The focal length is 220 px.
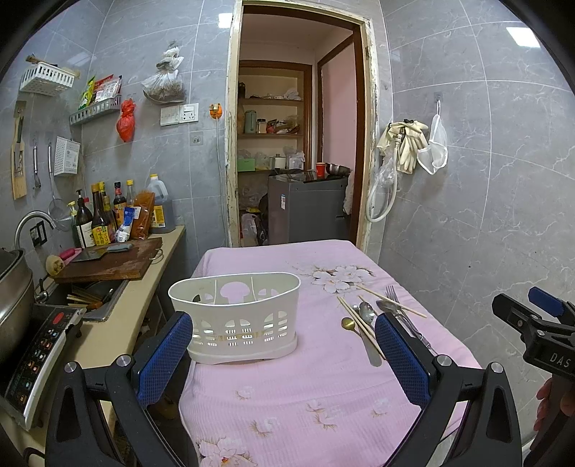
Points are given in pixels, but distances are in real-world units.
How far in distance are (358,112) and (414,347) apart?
127.5 cm

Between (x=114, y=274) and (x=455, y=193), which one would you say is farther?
(x=455, y=193)

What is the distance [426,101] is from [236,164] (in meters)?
0.931

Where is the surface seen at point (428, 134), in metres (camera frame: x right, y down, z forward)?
(0.626, -0.503, 0.706)

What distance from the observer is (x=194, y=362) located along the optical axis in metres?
0.306

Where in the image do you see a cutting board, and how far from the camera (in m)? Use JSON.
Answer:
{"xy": [107, 262], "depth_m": 0.523}

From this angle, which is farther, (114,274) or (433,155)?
(433,155)

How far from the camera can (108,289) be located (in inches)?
17.58

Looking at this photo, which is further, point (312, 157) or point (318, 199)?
point (312, 157)

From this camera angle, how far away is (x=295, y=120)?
6.677 feet

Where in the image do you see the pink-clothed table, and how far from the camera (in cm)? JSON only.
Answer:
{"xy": [287, 395], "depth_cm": 25.8}

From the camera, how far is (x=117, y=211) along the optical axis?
29.51 inches

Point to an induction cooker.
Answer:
(32, 359)

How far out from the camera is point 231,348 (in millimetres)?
298

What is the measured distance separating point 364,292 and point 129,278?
60.5cm

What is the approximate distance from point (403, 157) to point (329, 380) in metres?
0.944

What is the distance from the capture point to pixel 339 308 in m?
0.440

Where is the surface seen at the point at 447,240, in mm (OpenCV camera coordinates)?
(682, -42, 740)

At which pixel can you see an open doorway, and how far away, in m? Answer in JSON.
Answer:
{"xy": [298, 161], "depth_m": 2.082}

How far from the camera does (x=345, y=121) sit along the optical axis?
57.21 inches

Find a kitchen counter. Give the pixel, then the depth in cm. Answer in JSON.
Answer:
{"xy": [107, 323], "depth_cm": 33.6}

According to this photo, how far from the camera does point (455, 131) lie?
579mm

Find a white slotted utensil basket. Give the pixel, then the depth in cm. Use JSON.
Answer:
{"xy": [235, 317], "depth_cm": 27.3}
